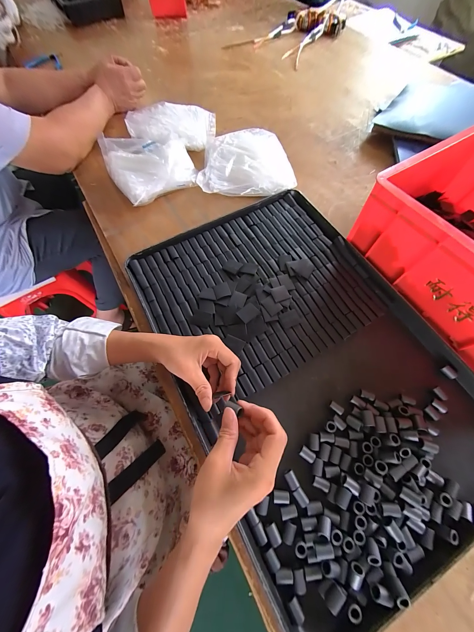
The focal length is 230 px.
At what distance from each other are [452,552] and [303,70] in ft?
3.94

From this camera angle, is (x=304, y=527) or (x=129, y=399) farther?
(x=129, y=399)

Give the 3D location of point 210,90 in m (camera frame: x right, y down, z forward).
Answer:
(-0.085, -0.722, 0.726)

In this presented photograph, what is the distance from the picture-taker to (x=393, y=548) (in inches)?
10.06

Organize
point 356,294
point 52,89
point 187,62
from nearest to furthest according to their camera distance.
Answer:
1. point 356,294
2. point 52,89
3. point 187,62

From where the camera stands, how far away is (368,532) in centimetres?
26.5

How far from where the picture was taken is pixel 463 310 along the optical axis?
0.32 m

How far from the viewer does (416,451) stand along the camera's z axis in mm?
299

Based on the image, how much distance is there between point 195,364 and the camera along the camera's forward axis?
29.1 centimetres

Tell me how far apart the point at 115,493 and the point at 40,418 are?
0.15 metres

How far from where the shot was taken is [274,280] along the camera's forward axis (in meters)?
0.40

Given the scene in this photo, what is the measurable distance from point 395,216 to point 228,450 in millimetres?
388

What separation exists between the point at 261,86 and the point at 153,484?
3.460 feet

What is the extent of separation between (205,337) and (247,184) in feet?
1.24

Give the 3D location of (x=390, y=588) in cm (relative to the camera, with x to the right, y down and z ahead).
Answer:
(16.4, 29.2, 24.3)

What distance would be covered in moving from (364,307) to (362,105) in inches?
27.53

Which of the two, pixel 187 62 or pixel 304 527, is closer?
pixel 304 527

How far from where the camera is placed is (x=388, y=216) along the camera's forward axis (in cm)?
34.5

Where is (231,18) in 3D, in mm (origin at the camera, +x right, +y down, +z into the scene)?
(-23, -1204, 919)

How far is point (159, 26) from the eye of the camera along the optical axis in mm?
887

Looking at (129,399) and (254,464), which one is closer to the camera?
(254,464)

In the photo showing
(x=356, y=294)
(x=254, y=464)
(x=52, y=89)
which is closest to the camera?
(x=254, y=464)

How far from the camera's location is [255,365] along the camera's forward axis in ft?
1.14
